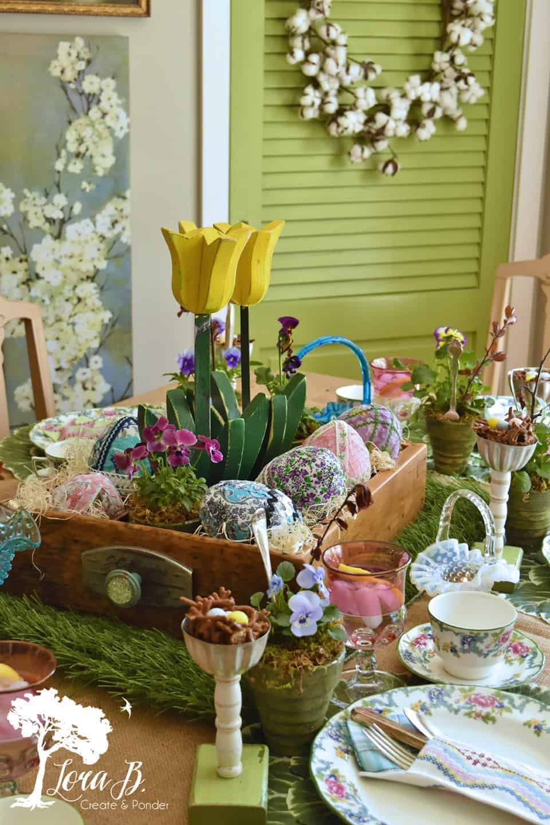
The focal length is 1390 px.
Tell which of the pink glass goblet at (368, 609) and the fabric covered egg at (242, 508) is physically bigger.
the pink glass goblet
Longest visible extent of the teacup saucer at (501, 676)?
0.5 feet
How wide does the hand have to open to take the floral teacup at (471, 631)?
0.3 feet
Can you measure the fabric covered egg at (242, 508) to the green ceramic pot at (293, 704)?
0.8 feet
What would you say the width of the green ceramic pot at (293, 704) is?
0.3 feet
